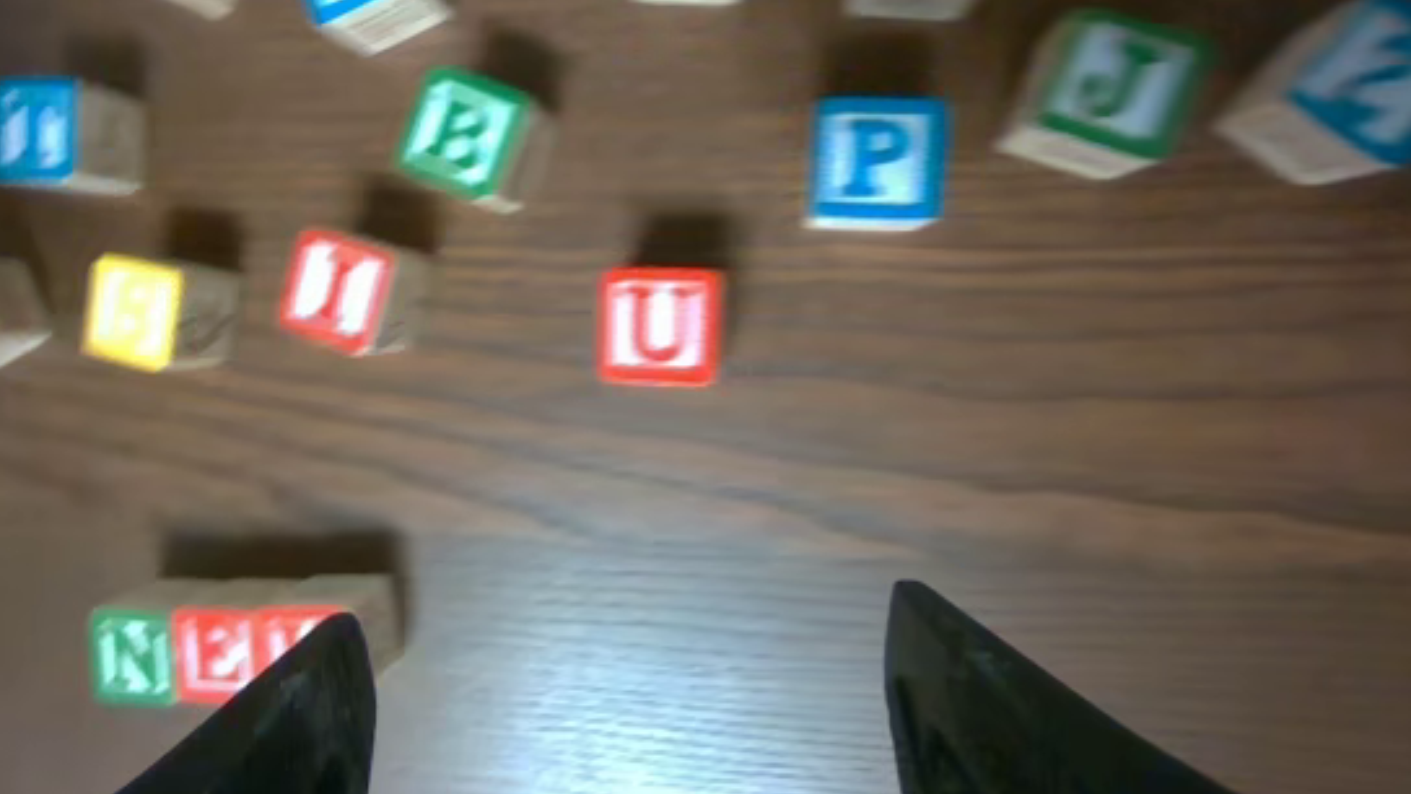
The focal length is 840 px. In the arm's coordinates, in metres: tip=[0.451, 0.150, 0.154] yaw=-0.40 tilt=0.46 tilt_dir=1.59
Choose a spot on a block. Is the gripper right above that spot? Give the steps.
Block: at (1334, 115)
Where the gripper would land: (712, 475)
Error right in the picture ≈ 0.142 m
Error up in the picture ≈ 0.090 m
Picture right, in the arm's axes = (cos(yaw), sin(yaw)) = (cos(-0.40), sin(-0.40)) = (0.921, -0.389)
Picture up, in the arm's axes = (-sin(yaw), cos(yaw)) = (0.389, 0.921)
Move = error right × picture right + error up × picture up = 0.142 × (0.921, -0.389) + 0.090 × (0.389, 0.921) = (0.166, 0.028) m
New position = tip + move = (0.451, 0.150) + (0.166, 0.028) = (0.617, 0.178) m
Distance to move = √(0.166² + 0.028²) = 0.168 m
Lined up (within 0.02 m)? 0.168 ≥ 0.02, so no
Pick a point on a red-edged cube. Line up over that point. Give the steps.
Red-edged cube: at (660, 302)
Where the gripper would land: (712, 475)
Error right in the picture ≈ -0.011 m
Error up in the picture ≈ 0.050 m
Picture right, in the arm's axes = (cos(yaw), sin(yaw)) = (cos(-0.40), sin(-0.40)) = (0.921, -0.389)
Picture up, in the arm's axes = (-sin(yaw), cos(yaw)) = (0.389, 0.921)
Move = error right × picture right + error up × picture up = -0.011 × (0.921, -0.389) + 0.050 × (0.389, 0.921) = (0.009, 0.050) m
New position = tip + move = (0.451, 0.150) + (0.009, 0.050) = (0.460, 0.200) m
Distance to move = √(0.009² + 0.050²) = 0.051 m
Lined up before the move (within 0.02 m)? 0.051 ≥ 0.02, so no
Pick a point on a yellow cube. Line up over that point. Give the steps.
Yellow cube: at (159, 302)
Where the gripper would land: (712, 475)
Error right in the picture ≈ -0.163 m
Error up in the picture ≈ 0.050 m
Picture right, in the arm's axes = (cos(yaw), sin(yaw)) = (cos(-0.40), sin(-0.40)) = (0.921, -0.389)
Picture up, in the arm's axes = (-sin(yaw), cos(yaw)) = (0.389, 0.921)
Move = error right × picture right + error up × picture up = -0.163 × (0.921, -0.389) + 0.050 × (0.389, 0.921) = (-0.131, 0.109) m
New position = tip + move = (0.451, 0.150) + (-0.131, 0.109) = (0.320, 0.259) m
Distance to move = √((-0.131)² + 0.109²) = 0.170 m
Lined up before the move (within 0.02 m)? 0.170 ≥ 0.02, so no
